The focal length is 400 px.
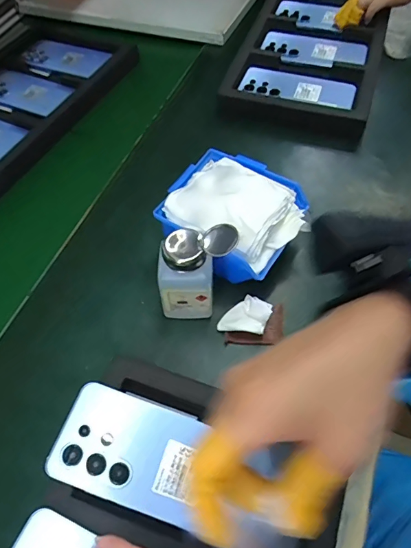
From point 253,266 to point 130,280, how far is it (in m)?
0.14

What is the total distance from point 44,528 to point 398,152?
0.58 meters

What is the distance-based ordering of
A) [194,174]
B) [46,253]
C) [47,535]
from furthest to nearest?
[46,253], [194,174], [47,535]

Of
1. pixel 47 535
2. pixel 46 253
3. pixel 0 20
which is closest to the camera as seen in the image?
pixel 47 535

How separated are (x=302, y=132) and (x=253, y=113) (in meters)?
0.08

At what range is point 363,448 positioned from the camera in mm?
180

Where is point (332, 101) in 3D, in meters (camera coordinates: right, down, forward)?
(0.190, -0.258, 0.602)

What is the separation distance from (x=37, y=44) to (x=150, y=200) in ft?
1.51

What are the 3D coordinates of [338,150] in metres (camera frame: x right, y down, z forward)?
(0.187, -0.173, 0.562)

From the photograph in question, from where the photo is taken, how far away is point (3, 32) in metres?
0.83

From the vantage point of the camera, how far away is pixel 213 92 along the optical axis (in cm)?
59.9

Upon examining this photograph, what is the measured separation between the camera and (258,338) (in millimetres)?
409

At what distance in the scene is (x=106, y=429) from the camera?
0.33 metres

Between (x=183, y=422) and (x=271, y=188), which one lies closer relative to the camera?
(x=183, y=422)

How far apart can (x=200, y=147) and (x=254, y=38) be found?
9.81 inches

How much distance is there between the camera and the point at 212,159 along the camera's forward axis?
1.593ft

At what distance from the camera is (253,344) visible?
411mm

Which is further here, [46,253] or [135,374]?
[46,253]

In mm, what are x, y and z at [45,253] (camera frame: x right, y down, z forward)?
(-212, -28, 528)

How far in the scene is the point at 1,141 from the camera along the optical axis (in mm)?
593

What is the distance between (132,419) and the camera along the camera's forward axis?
340mm

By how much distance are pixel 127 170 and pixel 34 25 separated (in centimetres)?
51.0
